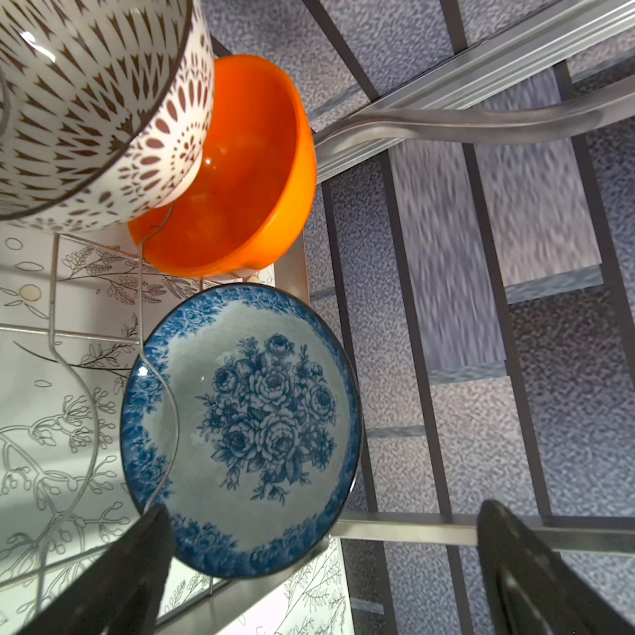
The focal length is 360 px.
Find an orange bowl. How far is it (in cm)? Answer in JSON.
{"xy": [266, 124], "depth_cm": 18.9}
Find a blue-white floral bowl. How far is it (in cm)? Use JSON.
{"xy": [248, 355], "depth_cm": 20.3}
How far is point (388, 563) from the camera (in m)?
0.412
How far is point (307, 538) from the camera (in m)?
0.144
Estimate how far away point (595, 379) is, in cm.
32.0
